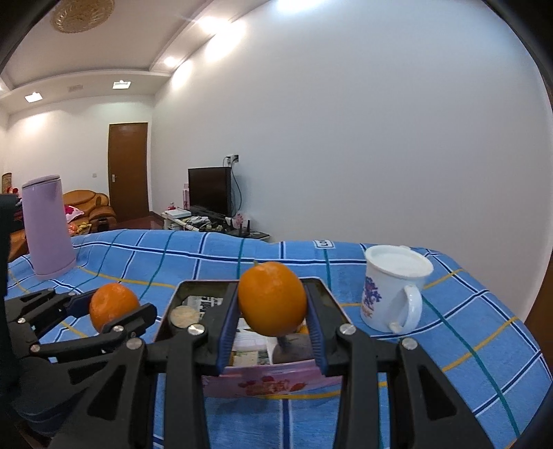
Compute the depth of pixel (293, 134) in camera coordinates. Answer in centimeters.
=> 136.6
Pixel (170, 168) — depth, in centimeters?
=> 299.0
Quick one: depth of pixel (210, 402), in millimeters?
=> 146
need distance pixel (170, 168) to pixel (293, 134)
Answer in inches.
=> 94.9
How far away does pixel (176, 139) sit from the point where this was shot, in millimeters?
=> 2721
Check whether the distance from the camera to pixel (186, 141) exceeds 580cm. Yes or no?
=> no
